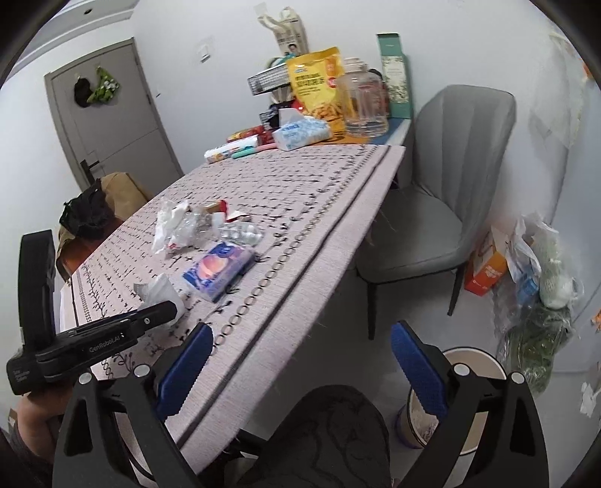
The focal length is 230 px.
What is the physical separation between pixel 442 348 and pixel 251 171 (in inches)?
36.68

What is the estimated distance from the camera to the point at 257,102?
3.384ft

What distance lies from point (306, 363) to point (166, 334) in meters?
0.800

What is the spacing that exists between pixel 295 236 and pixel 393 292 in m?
0.893

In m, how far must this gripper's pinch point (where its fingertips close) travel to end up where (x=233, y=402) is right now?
0.092

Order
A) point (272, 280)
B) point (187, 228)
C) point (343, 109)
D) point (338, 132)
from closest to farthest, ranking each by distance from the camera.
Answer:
1. point (272, 280)
2. point (187, 228)
3. point (343, 109)
4. point (338, 132)

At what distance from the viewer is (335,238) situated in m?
0.250

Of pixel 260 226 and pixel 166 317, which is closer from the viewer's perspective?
pixel 166 317

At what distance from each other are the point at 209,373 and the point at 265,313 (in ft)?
0.236

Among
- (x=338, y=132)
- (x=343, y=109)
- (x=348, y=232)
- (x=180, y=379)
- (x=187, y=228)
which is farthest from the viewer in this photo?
(x=338, y=132)

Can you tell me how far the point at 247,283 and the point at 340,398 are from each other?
22.3 cm

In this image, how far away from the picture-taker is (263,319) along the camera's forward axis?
190 mm

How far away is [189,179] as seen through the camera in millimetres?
643

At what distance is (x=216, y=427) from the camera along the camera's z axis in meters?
0.131

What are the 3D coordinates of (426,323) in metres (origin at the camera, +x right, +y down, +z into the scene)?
(0.542, 0.284, 0.861)

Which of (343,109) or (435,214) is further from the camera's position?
(435,214)

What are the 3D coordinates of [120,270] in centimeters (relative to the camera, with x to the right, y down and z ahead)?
(-33.1, 2.4, 32.9)

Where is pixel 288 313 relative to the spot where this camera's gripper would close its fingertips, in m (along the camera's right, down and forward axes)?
(-0.011, 0.011, 0.064)

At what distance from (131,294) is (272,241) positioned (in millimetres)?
223

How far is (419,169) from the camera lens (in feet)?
2.591

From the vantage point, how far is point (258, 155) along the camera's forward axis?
60.1cm

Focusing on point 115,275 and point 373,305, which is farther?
point 373,305

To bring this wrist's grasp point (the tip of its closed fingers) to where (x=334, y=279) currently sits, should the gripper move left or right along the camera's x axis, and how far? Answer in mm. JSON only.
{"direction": "right", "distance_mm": 31}

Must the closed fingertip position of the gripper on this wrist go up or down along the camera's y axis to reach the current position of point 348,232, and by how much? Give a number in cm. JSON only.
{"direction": "up", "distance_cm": 6.5}

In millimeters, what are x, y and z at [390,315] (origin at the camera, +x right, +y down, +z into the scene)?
(396, 257, 939)

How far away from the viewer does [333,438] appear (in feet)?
0.720

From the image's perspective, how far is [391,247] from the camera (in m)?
0.636
